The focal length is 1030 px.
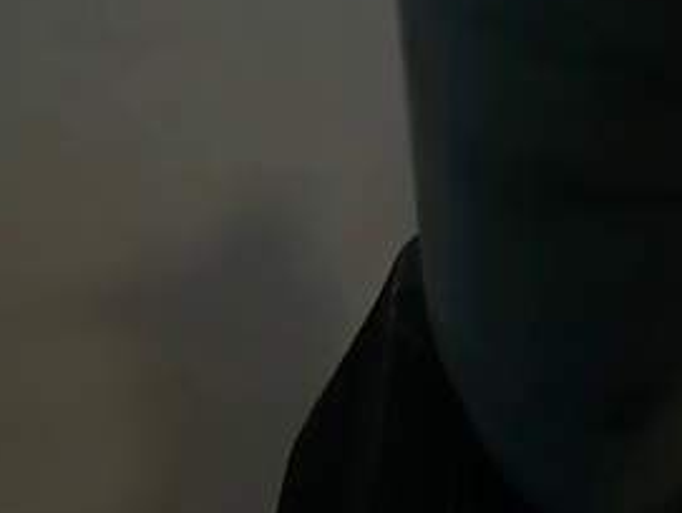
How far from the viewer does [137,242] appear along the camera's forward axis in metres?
0.38

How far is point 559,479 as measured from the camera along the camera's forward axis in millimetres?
70

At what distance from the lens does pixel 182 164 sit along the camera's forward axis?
0.35 meters

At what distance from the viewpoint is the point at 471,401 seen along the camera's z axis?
0.229ft

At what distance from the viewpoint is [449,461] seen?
0.219 feet

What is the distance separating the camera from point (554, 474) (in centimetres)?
7.0
